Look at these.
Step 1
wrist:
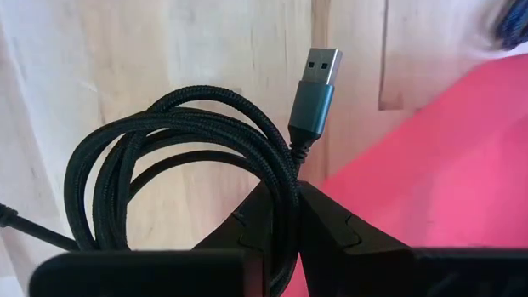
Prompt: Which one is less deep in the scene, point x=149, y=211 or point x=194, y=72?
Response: Point x=194, y=72.

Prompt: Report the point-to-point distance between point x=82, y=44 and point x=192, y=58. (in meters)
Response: Approx. 0.065m.

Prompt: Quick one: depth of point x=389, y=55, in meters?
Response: Approx. 0.172m.

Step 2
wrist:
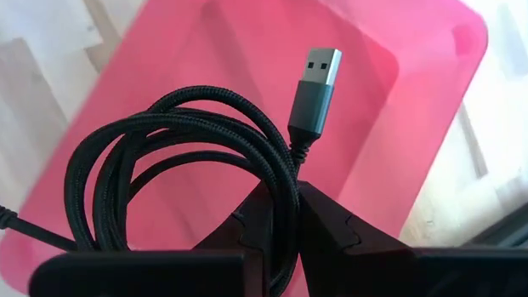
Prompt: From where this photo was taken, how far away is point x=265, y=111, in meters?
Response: Approx. 0.218m.

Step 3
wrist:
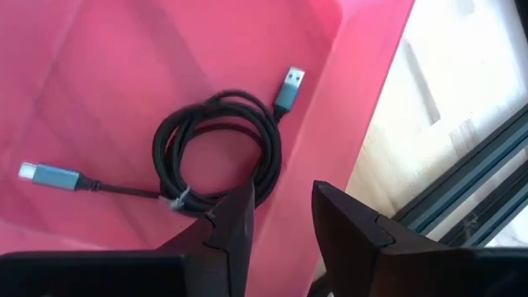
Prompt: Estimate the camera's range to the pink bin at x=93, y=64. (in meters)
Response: Approx. 0.173m.

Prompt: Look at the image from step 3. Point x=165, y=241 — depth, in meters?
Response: Approx. 0.193m.

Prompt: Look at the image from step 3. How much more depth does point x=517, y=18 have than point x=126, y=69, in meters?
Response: Approx. 0.110m.

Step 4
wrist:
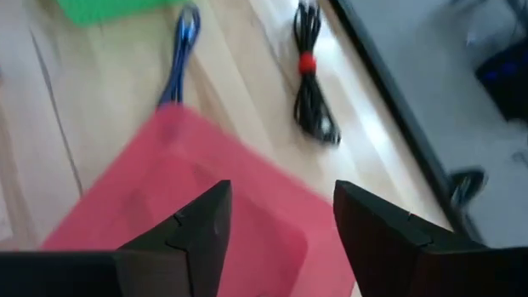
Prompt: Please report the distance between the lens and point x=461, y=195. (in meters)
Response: Approx. 0.343m.

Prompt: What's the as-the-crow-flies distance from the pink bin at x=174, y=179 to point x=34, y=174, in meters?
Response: Approx. 0.104m.

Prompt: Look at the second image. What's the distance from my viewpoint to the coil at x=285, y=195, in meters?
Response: Approx. 0.093m.

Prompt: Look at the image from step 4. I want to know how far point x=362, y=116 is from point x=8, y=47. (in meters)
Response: Approx. 0.371m.

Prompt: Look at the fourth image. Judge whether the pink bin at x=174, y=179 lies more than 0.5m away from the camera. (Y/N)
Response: N.

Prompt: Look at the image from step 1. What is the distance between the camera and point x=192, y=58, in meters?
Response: Approx. 0.168m.

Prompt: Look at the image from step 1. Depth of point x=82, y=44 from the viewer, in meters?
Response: Approx. 0.162m.

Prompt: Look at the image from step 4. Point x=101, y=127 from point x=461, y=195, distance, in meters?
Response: Approx. 0.410m.

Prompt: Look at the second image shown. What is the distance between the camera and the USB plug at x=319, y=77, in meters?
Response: Approx. 0.104m.

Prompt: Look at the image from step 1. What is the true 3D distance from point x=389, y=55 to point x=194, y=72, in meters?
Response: Approx. 0.123m.

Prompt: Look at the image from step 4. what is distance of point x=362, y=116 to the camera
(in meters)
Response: Approx. 0.360m.

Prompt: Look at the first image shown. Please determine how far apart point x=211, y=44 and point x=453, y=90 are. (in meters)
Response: Approx. 0.159m.

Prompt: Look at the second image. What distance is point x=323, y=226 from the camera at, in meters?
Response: Approx. 0.069m.

